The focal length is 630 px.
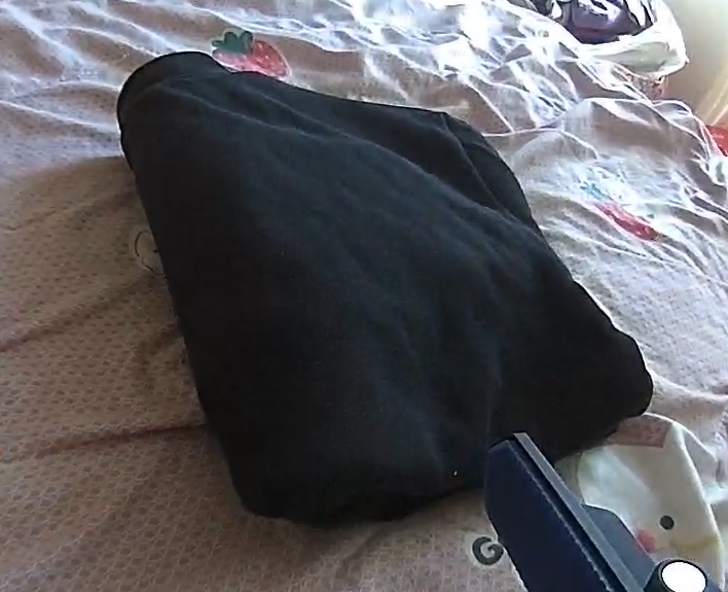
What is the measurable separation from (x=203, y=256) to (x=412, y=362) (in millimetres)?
84

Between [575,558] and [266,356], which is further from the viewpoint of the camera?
[266,356]

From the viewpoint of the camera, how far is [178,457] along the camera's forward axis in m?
0.217

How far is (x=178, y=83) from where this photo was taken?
0.951 ft

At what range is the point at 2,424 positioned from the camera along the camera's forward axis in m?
0.200

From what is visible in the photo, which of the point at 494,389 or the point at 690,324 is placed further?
the point at 690,324

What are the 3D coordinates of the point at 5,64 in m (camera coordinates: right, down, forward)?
(-0.237, -0.159, 0.359)

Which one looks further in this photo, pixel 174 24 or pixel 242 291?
pixel 174 24

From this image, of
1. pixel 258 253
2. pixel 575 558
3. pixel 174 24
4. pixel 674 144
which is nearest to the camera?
pixel 575 558

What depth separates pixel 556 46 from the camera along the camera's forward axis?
69.6cm

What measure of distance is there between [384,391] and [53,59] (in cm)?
33.4

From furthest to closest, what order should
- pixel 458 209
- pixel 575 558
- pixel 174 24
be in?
pixel 174 24 → pixel 458 209 → pixel 575 558

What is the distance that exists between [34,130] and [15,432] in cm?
20.6

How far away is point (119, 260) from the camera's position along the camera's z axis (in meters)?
0.277

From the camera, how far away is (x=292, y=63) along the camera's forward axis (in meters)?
0.468

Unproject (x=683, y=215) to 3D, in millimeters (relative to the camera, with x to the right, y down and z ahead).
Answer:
(267, -61, 472)

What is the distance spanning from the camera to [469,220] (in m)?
0.278

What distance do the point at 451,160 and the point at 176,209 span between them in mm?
148

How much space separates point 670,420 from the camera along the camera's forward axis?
11.62 inches

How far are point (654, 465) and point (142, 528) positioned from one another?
0.226 m

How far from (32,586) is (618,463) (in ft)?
0.806

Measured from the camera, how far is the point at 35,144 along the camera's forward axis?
318 millimetres

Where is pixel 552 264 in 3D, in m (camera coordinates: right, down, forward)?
(0.087, -0.014, 0.280)
